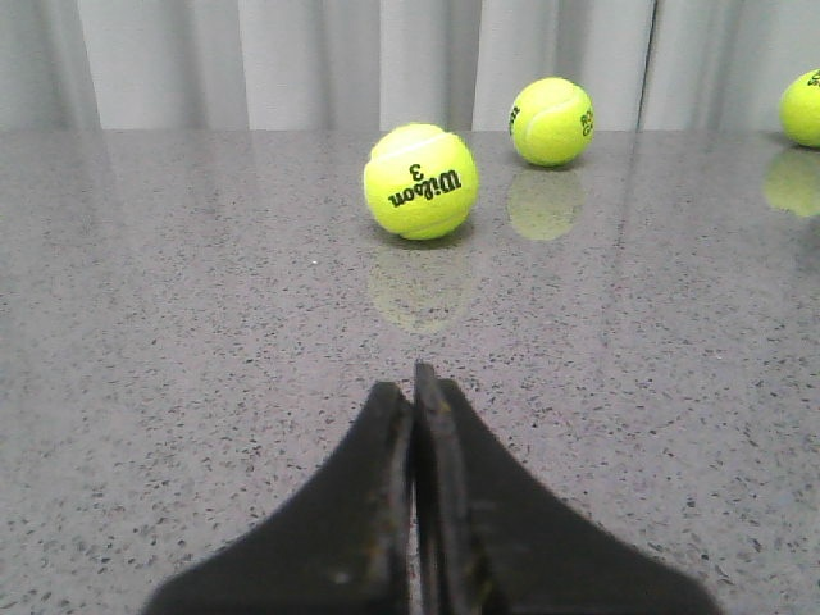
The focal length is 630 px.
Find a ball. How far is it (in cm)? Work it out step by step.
Pixel: (419, 169)
Opposite edges: (369, 158), (471, 205)
Size in pixels = √((471 - 369)² + (205 - 158)²) = 112 px
True size ≈ 6.7 cm
Distance from the camera = focal length × true size / size in pixels = 630 × 6.7 / 112 = 37.7 cm
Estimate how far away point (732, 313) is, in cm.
29.9
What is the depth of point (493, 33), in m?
0.606
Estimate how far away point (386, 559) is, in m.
0.064
